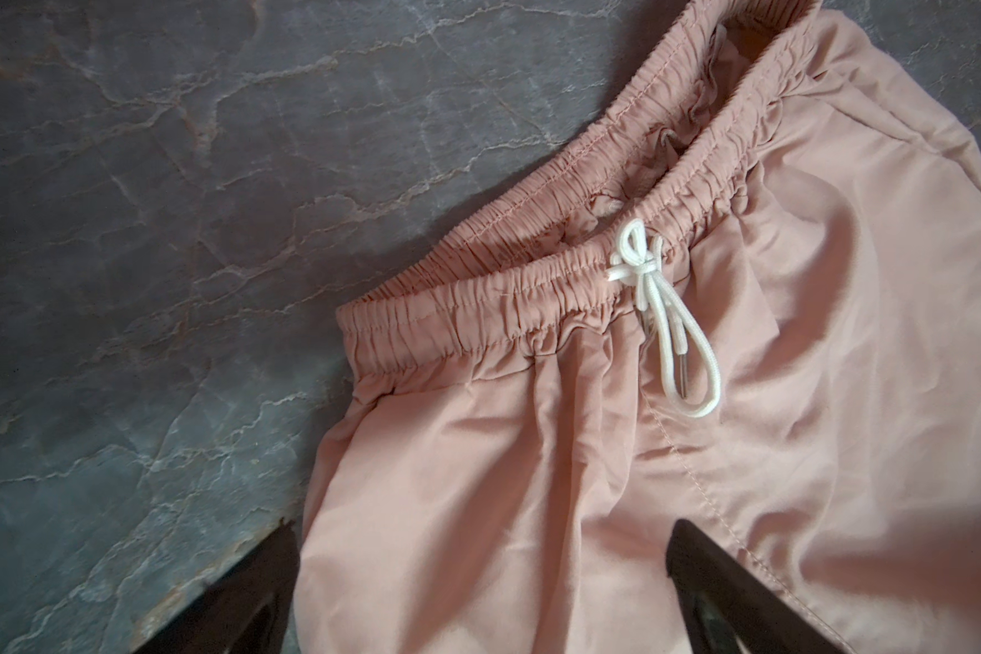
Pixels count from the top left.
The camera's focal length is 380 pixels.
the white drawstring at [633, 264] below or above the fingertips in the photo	above
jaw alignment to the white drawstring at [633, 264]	2.8 inches right / 1.4 inches up
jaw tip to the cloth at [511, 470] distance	3.1 inches
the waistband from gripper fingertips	4.1 inches
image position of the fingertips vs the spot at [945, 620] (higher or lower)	higher
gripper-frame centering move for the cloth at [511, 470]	0.6 inches right / 1.6 inches down
